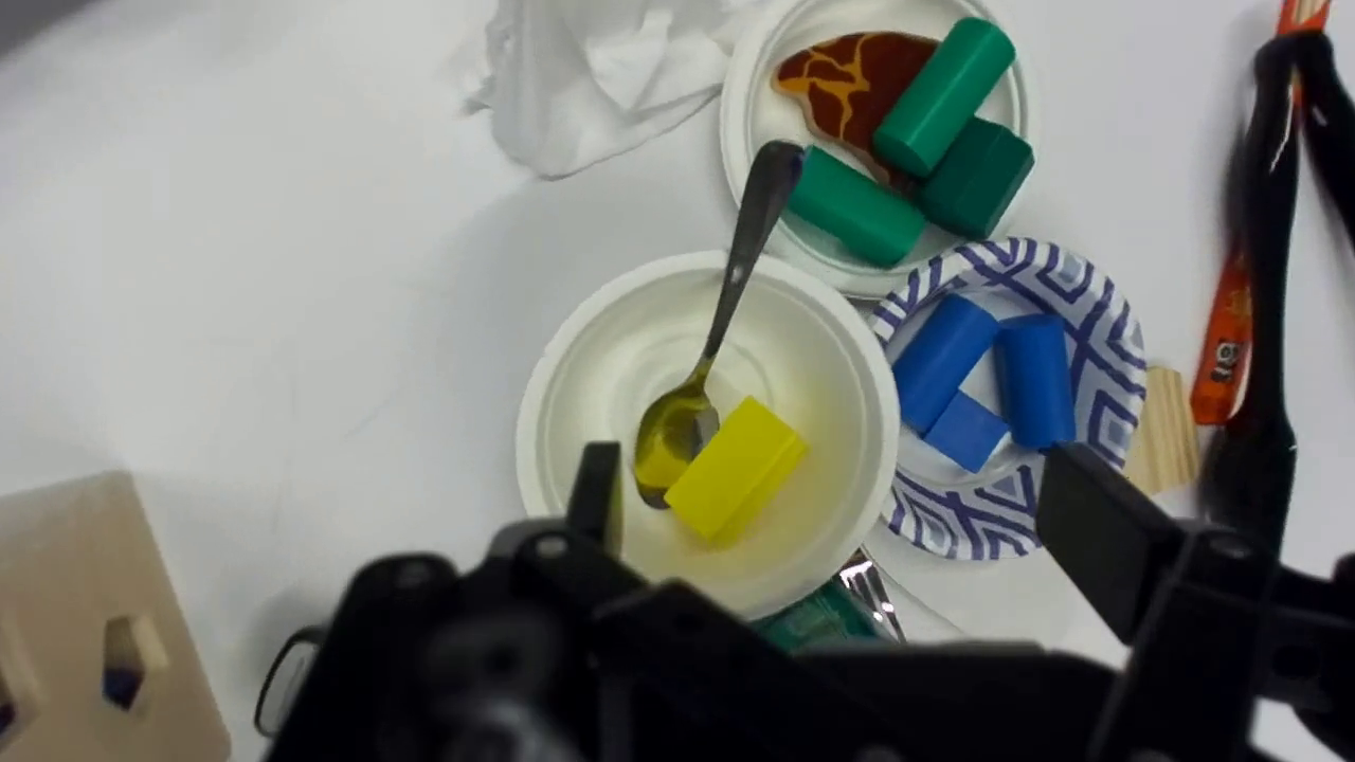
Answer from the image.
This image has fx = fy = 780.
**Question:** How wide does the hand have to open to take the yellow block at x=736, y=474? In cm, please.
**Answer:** 3.7

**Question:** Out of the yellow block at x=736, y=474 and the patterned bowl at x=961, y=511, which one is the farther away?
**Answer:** patterned bowl

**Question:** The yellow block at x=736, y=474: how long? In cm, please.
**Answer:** 5.9

